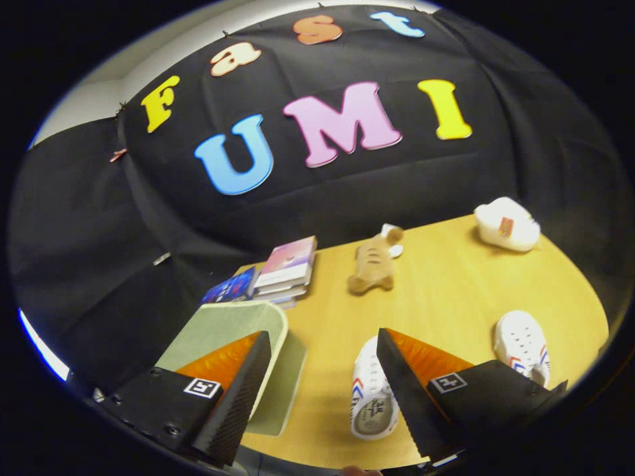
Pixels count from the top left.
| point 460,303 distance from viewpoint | 355 mm |
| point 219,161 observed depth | 767 mm |
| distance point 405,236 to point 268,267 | 479 mm |
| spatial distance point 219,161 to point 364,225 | 653 mm |
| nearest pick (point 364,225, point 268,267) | point 268,267 |
